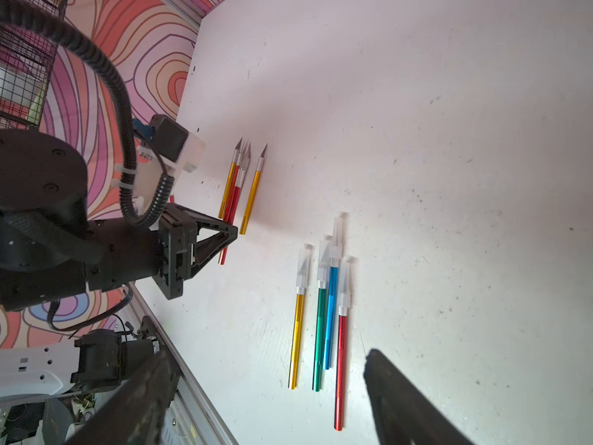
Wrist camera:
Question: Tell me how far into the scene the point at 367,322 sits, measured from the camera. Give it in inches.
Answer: Looks like 9.5in.

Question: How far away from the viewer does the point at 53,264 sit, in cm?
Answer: 15.3cm or so.

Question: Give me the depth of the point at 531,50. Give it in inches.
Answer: It's 8.1in away.

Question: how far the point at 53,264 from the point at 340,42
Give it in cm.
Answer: About 36.8cm, straight-line.

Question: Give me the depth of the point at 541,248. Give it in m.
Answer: 0.182m.

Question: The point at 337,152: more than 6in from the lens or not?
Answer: Yes

